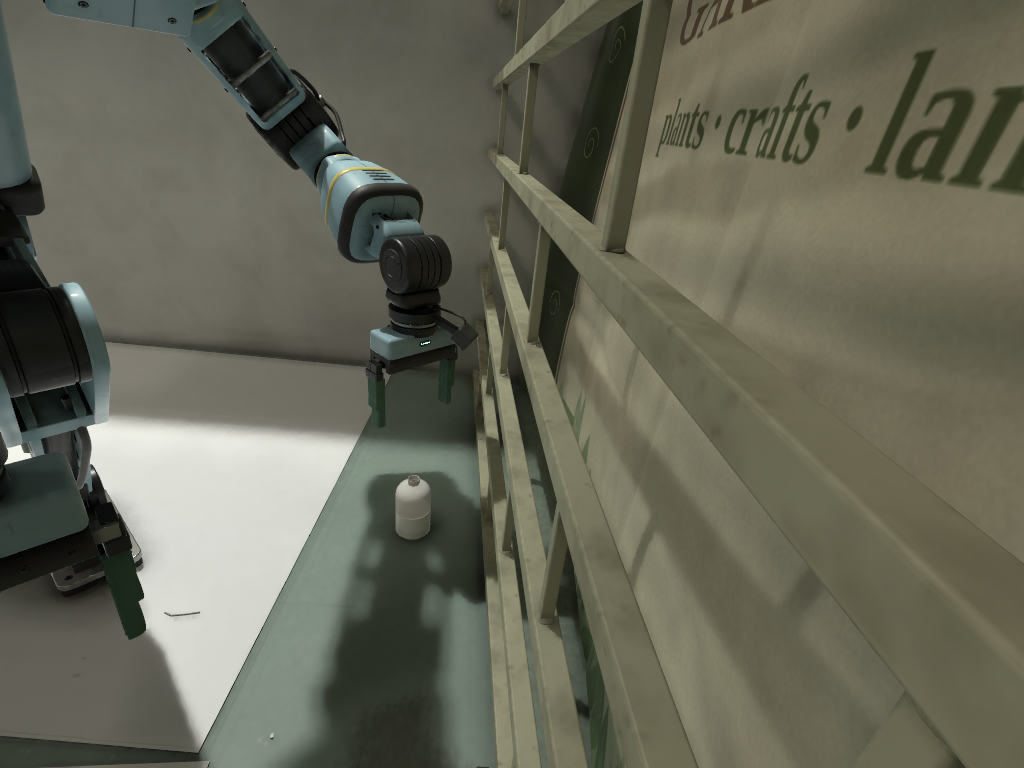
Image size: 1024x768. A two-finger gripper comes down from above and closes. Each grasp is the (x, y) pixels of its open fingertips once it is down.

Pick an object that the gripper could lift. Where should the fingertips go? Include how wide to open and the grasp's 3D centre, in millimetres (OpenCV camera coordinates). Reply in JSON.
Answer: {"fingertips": [[388, 497], [436, 501]], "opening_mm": 73, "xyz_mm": [-154, 179, 810]}

